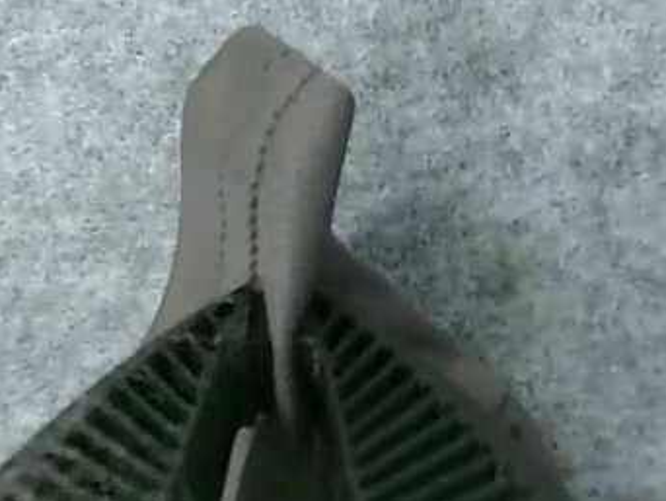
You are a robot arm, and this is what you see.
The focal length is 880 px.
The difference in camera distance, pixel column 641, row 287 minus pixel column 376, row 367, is 30 millimeters.
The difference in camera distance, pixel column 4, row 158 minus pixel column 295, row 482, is 33 millimeters.
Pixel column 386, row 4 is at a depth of 159 millimeters.
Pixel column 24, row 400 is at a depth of 158 millimeters.
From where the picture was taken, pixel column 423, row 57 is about 157 millimeters away.
